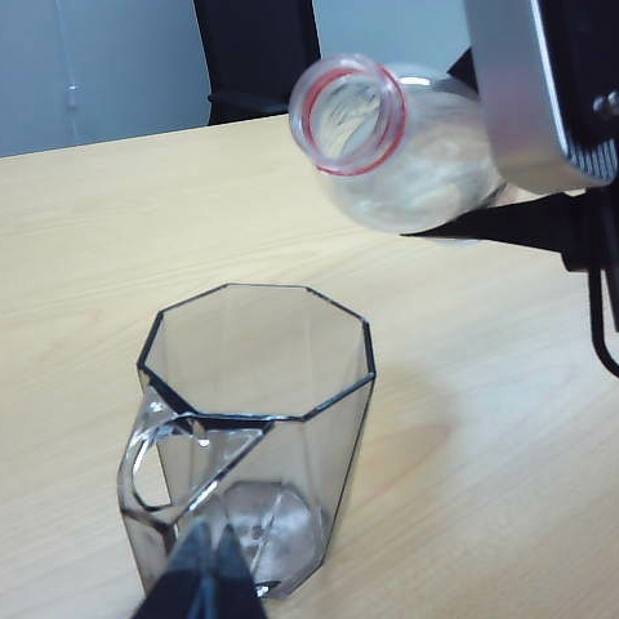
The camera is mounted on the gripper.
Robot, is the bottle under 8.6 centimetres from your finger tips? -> no
